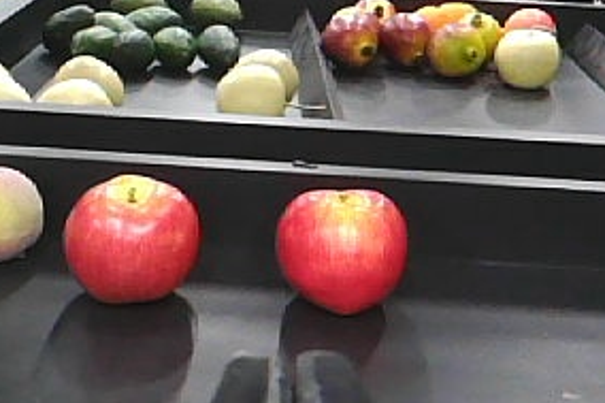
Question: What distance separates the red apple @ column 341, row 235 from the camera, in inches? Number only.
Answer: 29.4

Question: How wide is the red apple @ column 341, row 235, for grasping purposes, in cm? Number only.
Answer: 9.4

